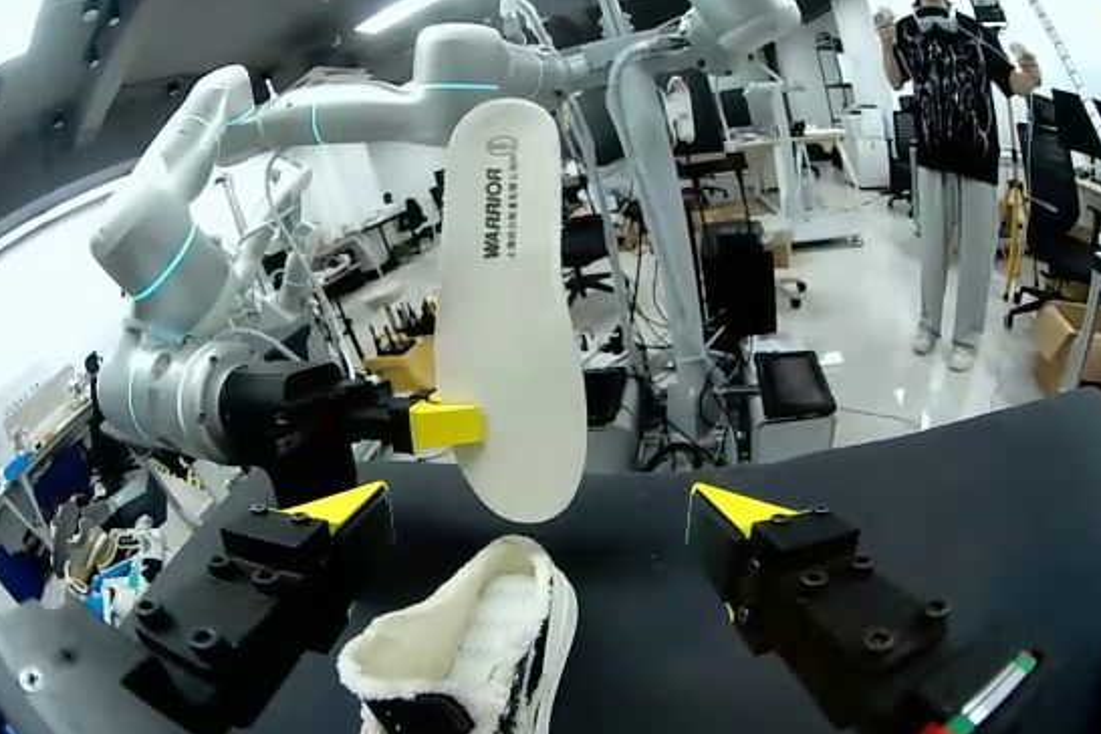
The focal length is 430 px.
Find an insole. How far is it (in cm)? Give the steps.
Pixel: (505, 331)
Edge pixels: (438, 319), (565, 306)
Size in the image = sqrt((565 - 438)^2 + (319 - 306)^2) = 128 px
Actual size ≈ 7.0 cm
Distance from the camera = focal length * actual size / size in the image = 430 * 7.0 / 128 = 23.5 cm
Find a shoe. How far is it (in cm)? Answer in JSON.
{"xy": [454, 674], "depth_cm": 21.3}
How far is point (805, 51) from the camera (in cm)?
332.9
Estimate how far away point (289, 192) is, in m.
1.164
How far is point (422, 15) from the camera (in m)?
3.539
